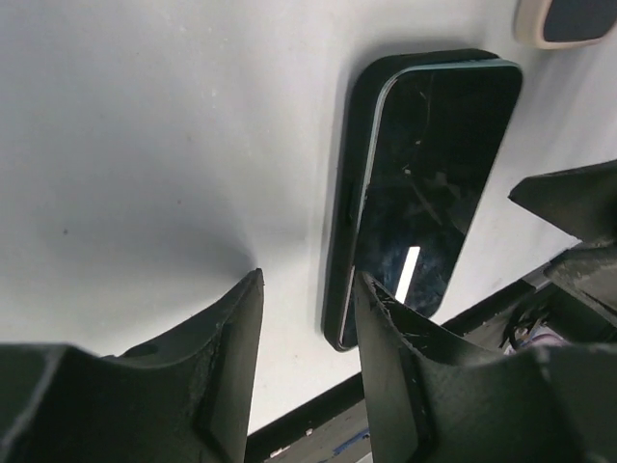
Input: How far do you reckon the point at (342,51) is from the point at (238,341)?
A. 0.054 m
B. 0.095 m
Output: B
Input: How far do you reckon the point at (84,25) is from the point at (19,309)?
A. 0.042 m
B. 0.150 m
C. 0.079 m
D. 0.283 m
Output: C
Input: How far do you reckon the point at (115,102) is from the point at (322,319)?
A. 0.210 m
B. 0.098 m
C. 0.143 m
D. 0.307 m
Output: C
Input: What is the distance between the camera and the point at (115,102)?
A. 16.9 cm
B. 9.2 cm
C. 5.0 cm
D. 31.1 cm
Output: B
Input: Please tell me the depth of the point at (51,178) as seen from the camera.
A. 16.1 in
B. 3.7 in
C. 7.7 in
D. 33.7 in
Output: B
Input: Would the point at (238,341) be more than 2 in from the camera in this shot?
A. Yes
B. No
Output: A
